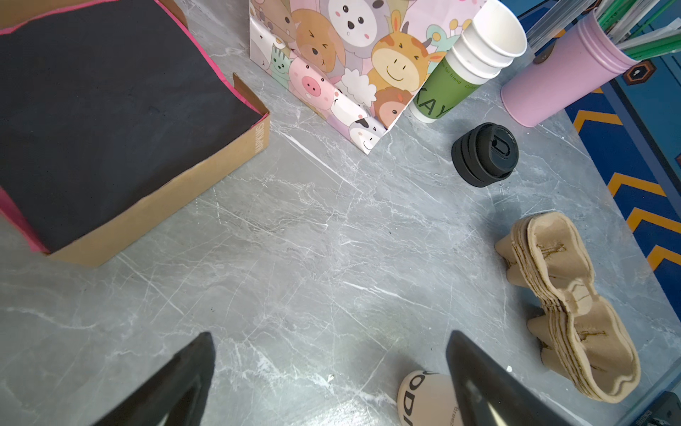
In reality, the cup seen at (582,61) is 10.2 cm wide.
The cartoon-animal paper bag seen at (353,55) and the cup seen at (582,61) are 42.2 cm apart.
